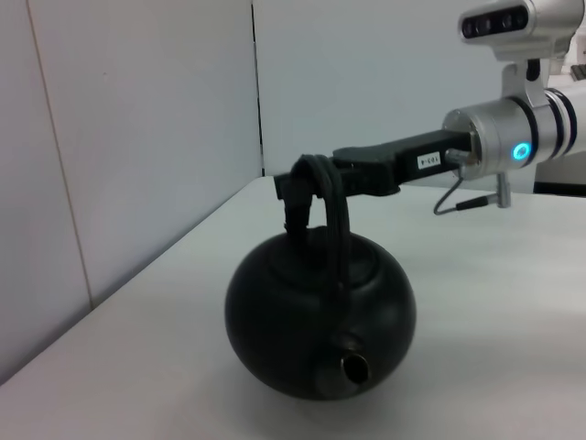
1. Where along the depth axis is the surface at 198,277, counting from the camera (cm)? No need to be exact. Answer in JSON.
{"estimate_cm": 59}
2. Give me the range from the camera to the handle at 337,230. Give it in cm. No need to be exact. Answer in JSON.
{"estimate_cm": 34}
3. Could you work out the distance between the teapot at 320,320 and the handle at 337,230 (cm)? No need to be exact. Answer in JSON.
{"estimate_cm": 6}
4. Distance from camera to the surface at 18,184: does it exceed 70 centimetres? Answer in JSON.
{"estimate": false}
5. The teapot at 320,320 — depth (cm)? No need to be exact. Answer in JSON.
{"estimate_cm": 34}
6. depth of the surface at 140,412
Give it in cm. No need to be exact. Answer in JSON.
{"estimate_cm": 41}
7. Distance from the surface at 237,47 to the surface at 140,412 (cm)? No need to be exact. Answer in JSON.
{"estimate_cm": 52}
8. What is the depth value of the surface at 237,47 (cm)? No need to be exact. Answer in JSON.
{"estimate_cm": 76}
